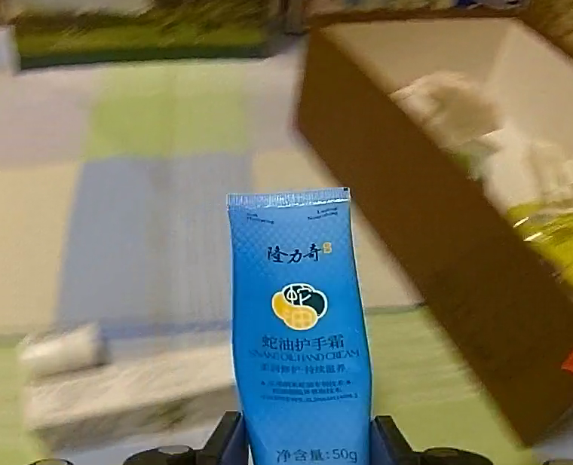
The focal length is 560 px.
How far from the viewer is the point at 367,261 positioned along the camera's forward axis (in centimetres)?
40.7

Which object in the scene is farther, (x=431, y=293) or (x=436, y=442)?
(x=431, y=293)

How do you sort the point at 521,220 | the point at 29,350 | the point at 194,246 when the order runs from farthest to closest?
the point at 521,220 > the point at 194,246 > the point at 29,350

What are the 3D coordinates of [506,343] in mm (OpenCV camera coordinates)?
(128, 63, 305)

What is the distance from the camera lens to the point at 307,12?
0.613m

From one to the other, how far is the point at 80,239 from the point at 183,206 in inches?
3.24

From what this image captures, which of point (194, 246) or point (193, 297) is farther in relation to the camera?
point (194, 246)

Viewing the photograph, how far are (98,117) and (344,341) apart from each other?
1.334 ft

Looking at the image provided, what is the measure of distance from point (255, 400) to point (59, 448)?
189mm

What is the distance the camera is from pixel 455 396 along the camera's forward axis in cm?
33.5

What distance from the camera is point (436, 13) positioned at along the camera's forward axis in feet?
1.546

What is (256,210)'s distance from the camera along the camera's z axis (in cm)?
18.2

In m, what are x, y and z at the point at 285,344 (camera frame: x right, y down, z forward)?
(0.000, 0.032, 0.159)

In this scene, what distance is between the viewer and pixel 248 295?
0.168 m

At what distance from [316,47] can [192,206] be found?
0.512ft

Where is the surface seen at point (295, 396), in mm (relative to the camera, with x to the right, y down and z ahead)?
(2, 45, 149)

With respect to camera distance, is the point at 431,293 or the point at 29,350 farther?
the point at 431,293

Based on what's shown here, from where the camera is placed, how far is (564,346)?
0.260m

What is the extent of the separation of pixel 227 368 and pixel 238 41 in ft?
1.261

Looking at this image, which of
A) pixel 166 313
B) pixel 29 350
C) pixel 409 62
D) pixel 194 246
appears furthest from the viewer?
pixel 409 62

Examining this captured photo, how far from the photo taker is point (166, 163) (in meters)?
0.457

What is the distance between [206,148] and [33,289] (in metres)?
0.191

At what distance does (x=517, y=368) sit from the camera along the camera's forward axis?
0.299 metres
